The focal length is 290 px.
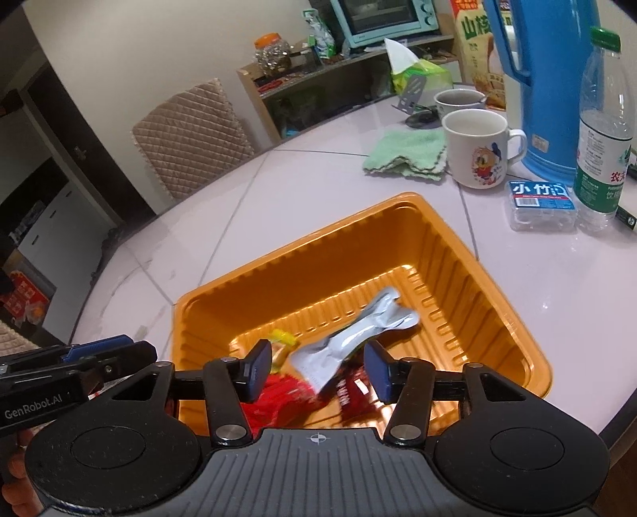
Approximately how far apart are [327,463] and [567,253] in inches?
12.97

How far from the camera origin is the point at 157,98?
1058 mm

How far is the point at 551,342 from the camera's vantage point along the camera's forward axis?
0.197 metres

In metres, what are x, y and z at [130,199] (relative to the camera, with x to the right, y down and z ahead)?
(-2.035, -0.817, 2.705)

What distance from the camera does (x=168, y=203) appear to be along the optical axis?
1440 mm

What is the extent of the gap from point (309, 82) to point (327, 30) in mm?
323

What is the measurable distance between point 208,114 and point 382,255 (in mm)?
1081

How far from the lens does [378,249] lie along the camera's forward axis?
29.2cm

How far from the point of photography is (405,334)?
257 millimetres

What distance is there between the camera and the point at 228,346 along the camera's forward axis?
1.032ft

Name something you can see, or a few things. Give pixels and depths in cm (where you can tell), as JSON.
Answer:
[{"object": "orange ribbed tray", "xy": [303, 247], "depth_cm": 28.0}, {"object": "green cloth", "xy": [406, 155], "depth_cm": 38.1}, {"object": "water bottle", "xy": [601, 131]}, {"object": "small clear box", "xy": [542, 203]}, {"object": "silver packet", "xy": [358, 334], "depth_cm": 24.3}, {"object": "blue thermos", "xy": [550, 88]}]

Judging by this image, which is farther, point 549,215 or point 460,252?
point 549,215

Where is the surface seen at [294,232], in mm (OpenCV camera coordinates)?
(-33, -60, 411)

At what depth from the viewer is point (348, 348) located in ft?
0.784

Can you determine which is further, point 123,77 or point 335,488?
point 123,77

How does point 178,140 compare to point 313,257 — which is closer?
point 313,257

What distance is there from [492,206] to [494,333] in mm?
202

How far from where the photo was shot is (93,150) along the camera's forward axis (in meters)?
2.212
